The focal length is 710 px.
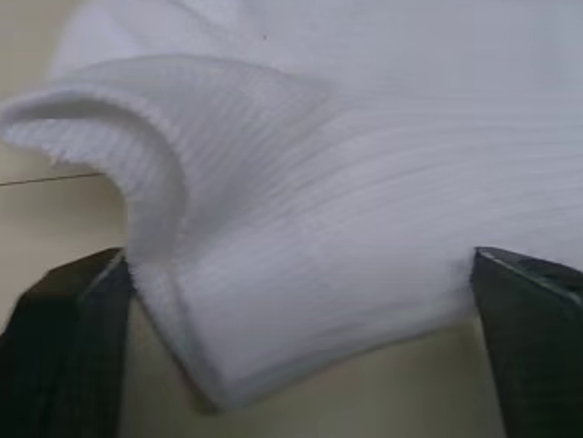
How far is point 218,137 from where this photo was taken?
0.097 metres

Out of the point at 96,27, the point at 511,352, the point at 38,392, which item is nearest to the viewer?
the point at 38,392

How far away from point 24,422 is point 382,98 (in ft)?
0.267

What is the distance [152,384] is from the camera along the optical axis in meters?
0.095

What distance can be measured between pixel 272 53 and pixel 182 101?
3.5cm

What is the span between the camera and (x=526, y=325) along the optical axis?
8.5cm

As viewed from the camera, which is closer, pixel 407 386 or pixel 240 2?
pixel 407 386

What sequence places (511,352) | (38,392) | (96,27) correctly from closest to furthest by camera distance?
(38,392)
(511,352)
(96,27)

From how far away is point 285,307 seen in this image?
97mm

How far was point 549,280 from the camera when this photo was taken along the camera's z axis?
8.4cm

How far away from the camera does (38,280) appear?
0.285ft

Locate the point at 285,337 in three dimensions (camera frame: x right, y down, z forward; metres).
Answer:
(-0.001, 0.016, 0.096)

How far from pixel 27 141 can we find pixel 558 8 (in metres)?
0.118

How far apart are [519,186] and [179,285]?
0.188ft

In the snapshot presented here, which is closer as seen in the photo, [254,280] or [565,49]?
[254,280]

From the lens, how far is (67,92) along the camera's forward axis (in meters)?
0.094

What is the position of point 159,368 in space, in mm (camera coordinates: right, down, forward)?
(-18, 20, 96)

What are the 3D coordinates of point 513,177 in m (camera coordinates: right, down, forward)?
(0.036, -0.007, 0.118)

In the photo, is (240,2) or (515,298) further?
(240,2)

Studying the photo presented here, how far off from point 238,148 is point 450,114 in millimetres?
42

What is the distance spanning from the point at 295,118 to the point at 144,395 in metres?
0.046

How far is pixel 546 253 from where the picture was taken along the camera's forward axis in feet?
0.373

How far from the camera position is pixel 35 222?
0.322 feet
